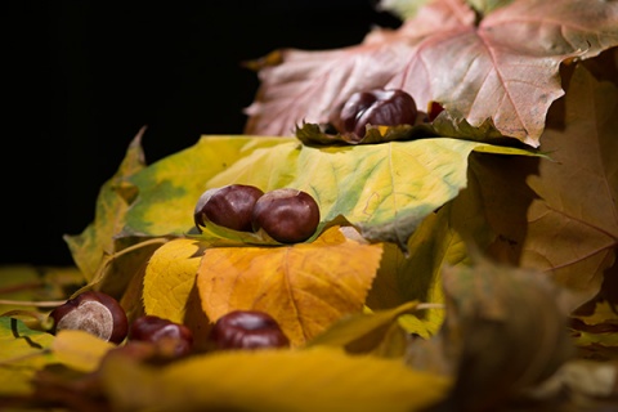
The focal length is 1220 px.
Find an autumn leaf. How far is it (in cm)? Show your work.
Pixel: (314, 171)
Edges: (137, 187), (531, 152)
Size in the image = √((531 − 137)² + (187 − 152)²) = 396 px
Actual size ≈ 17.0 cm
Depth = focal length × actual size ÷ size in the image = 1220 × 17.0 ÷ 396 = 52.4 cm
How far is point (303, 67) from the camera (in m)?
0.661
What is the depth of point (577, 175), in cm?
53.9
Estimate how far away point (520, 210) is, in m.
0.531
